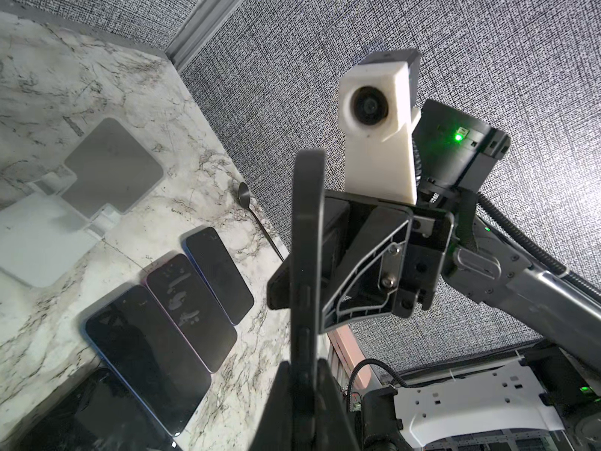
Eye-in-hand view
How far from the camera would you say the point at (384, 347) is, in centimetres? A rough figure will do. 75 cm
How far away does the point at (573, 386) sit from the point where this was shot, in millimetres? 293 mm
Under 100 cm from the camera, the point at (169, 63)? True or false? true
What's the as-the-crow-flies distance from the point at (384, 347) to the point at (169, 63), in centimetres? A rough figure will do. 87 cm
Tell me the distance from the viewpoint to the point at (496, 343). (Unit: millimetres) 663 mm
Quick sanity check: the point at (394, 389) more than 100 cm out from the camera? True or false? false
